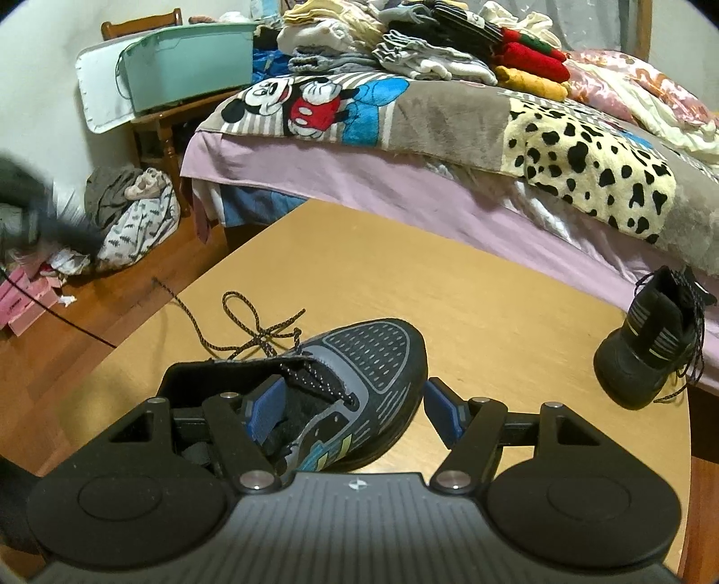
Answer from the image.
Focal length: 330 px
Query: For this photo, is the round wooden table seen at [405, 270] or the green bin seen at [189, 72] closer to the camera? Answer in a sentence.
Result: Between the round wooden table seen at [405, 270] and the green bin seen at [189, 72], the one more in the foreground is the round wooden table.
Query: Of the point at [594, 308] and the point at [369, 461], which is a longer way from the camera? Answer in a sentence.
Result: Comparing the point at [369, 461] and the point at [594, 308], the more distant object is the point at [594, 308].
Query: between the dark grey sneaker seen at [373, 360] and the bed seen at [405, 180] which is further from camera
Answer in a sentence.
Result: Of the dark grey sneaker seen at [373, 360] and the bed seen at [405, 180], the more distant from the viewpoint is the bed.
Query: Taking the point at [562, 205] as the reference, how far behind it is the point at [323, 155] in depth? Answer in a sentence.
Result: The point at [323, 155] sits deeper in the scene than the point at [562, 205], by 13 centimetres.
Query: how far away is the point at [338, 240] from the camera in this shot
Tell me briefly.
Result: The depth at the point at [338, 240] is 45 centimetres.
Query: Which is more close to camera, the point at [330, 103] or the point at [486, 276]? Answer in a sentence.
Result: Of the point at [330, 103] and the point at [486, 276], nearest the camera position is the point at [486, 276].
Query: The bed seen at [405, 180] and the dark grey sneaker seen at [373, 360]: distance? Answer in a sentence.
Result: Measured in 3D, the distance from the bed seen at [405, 180] to the dark grey sneaker seen at [373, 360] is 36 centimetres.
